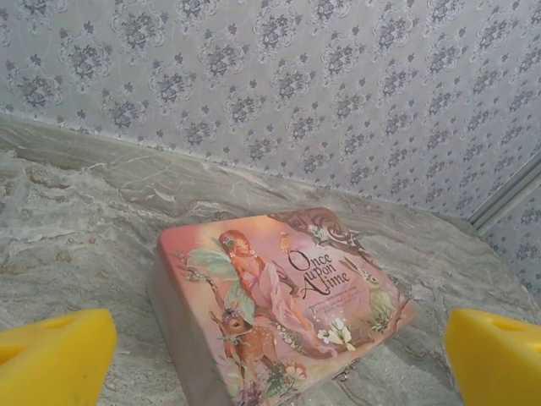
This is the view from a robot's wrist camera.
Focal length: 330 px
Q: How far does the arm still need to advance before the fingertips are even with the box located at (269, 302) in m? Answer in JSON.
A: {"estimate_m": 0.163}
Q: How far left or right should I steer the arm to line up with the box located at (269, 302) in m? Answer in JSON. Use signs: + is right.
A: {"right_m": -0.008}
